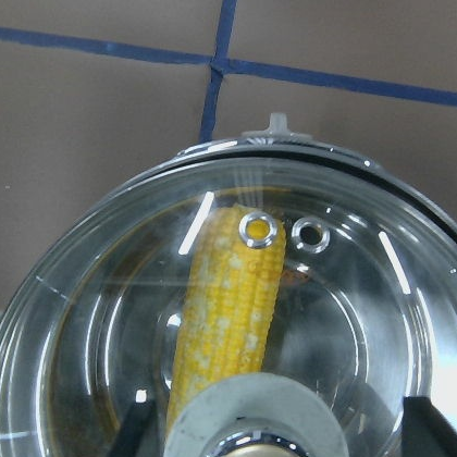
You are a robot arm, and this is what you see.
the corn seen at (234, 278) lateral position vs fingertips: Left by 1.6 cm.
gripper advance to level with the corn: 10.1 cm.
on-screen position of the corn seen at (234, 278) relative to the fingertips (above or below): Above.
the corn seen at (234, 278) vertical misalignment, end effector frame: Up by 2.7 cm.
